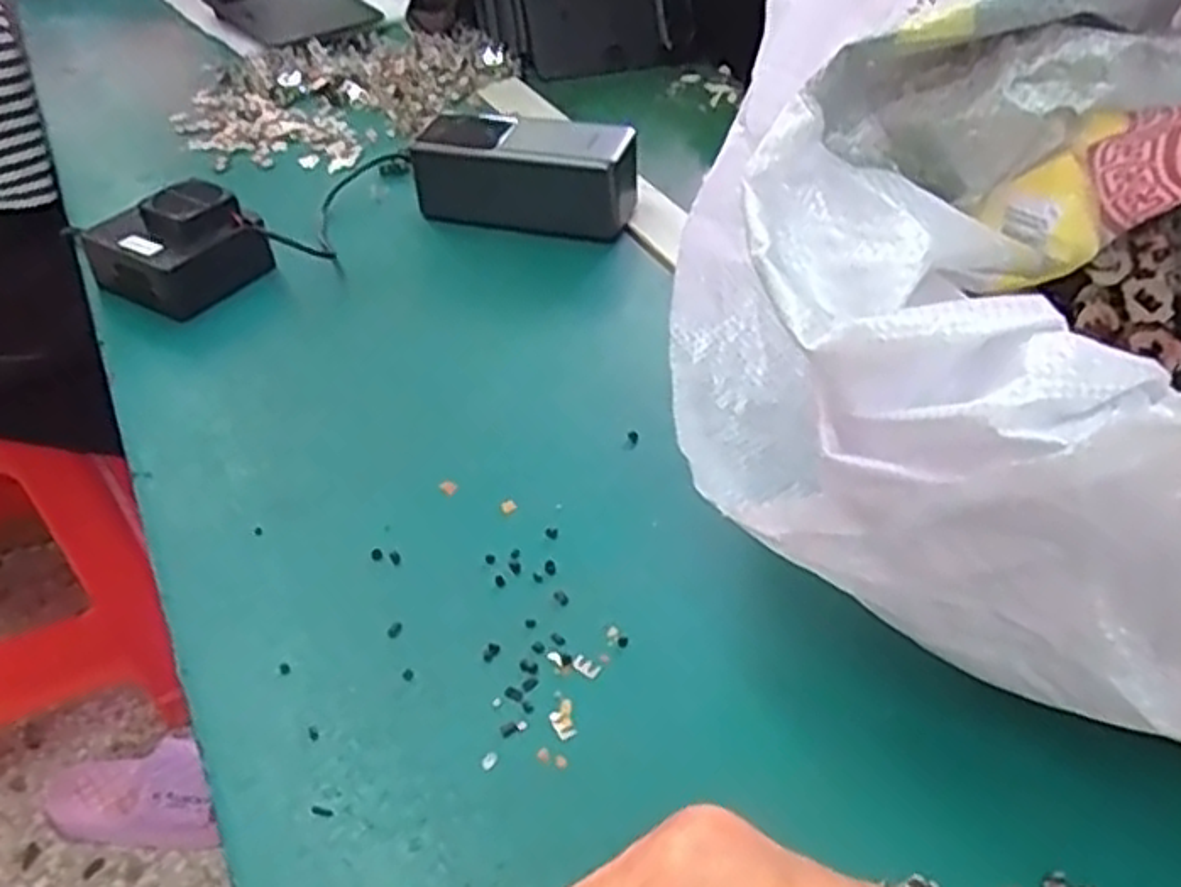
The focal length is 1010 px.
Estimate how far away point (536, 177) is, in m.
0.574
